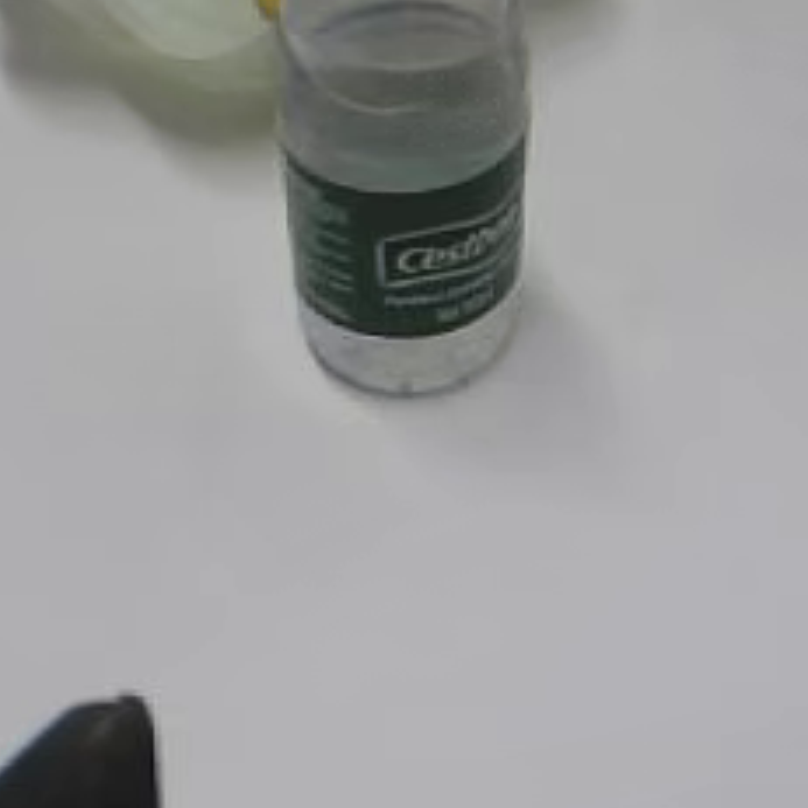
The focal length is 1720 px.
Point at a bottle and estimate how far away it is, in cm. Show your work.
Position in the image: (400, 8)
Edges: (285, 55), (522, 55)
Size in pixels = 522 - 285 = 237 px
Actual size ≈ 5.3 cm
Distance from the camera = focal length × actual size / size in pixels = 1720 × 5.3 / 237 = 38.5 cm
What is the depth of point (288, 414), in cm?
44.6
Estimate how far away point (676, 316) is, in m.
0.474
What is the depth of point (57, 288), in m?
0.473
